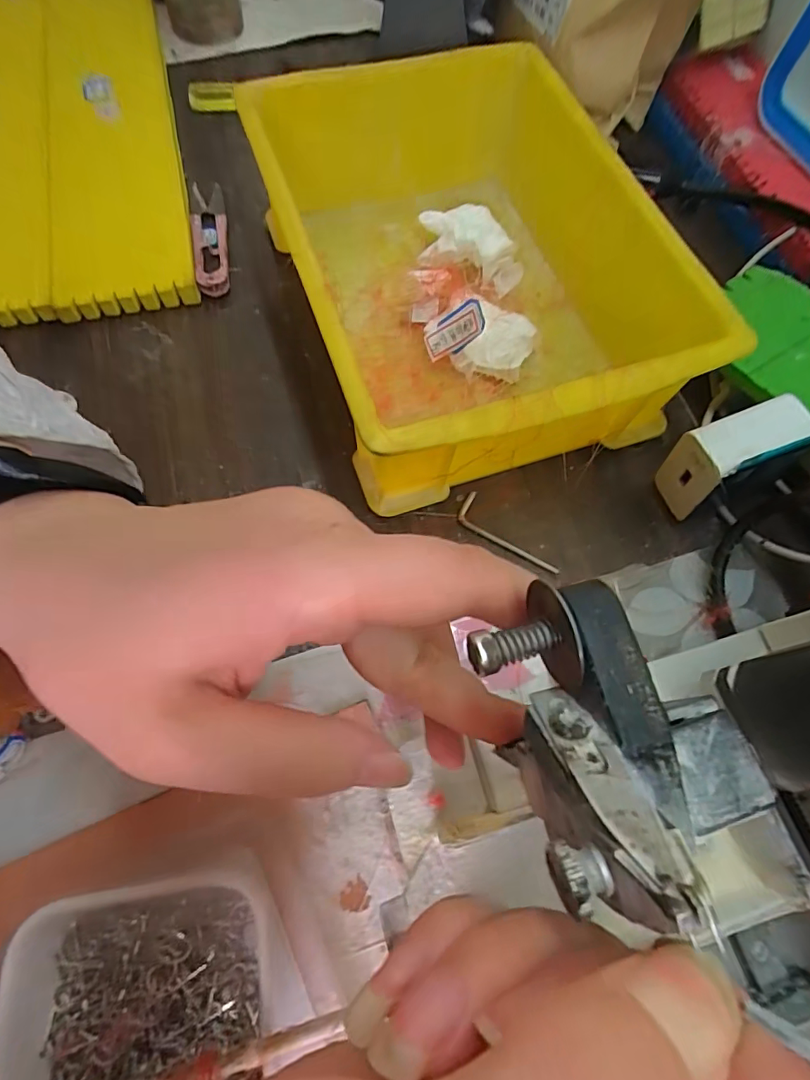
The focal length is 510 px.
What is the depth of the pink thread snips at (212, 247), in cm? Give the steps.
Edges: (213, 186), (219, 298)
Actual size: about 7.2 cm
Apparent size = sqrt((219 - 213)^2 + (298 - 186)^2) = 112 px
Depth = focal length * actual size / apparent size = 510 * 7.2 / 112 = 32.8 cm
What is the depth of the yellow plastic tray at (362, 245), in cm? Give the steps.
Edges: (436, 53), (572, 452)
Actual size: about 23.2 cm
Apparent size = sqrt((572 - 436)^2 + (452 - 53)^2) = 422 px
Depth = focal length * actual size / apparent size = 510 * 23.2 / 422 = 28.0 cm
